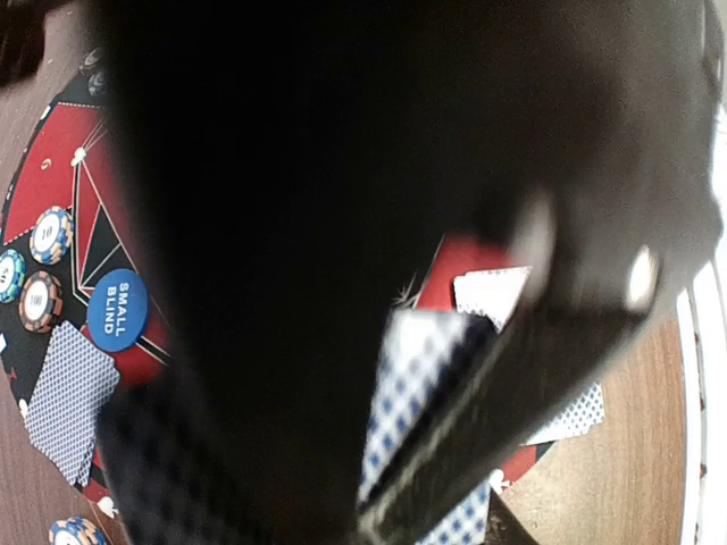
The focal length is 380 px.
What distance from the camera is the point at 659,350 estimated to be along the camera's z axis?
170 millimetres

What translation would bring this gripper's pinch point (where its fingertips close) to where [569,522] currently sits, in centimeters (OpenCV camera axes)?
(9.8, 6.8, 5.8)

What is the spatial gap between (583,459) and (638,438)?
3.6 centimetres

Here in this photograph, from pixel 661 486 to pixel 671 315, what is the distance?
0.323 feet

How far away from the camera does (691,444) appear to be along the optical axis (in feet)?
0.506

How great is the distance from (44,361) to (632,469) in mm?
354

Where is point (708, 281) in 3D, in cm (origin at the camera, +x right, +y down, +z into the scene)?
(21.1, -0.2, 17.8)

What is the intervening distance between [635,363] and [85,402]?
0.311m

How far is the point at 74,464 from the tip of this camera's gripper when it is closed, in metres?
0.201

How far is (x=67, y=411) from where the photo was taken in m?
0.173

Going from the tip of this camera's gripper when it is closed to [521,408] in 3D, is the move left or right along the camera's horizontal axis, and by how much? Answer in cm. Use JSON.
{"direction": "right", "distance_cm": 1.8}

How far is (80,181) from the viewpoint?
21.6 centimetres

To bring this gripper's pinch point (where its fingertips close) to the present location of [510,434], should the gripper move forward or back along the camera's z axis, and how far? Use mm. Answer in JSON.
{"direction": "back", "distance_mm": 47}

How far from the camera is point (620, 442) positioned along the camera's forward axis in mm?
160

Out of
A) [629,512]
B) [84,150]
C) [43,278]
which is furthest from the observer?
[84,150]

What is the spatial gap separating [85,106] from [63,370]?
220 mm

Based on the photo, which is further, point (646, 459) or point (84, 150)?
point (84, 150)

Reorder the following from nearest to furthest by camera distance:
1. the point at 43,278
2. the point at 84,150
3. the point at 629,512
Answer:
the point at 629,512 < the point at 43,278 < the point at 84,150

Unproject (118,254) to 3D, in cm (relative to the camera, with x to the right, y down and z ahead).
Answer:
(-15.6, -1.8, 19.8)

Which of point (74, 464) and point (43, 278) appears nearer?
point (74, 464)

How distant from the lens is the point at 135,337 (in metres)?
0.181

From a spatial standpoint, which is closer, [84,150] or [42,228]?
[42,228]

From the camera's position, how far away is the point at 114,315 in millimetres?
184

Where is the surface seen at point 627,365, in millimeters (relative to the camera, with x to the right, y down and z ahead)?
(135, 43, 170)

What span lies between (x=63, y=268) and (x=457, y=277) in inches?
9.83

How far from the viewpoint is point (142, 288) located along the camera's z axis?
0.615 feet

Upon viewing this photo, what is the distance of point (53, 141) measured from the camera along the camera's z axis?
23.1cm
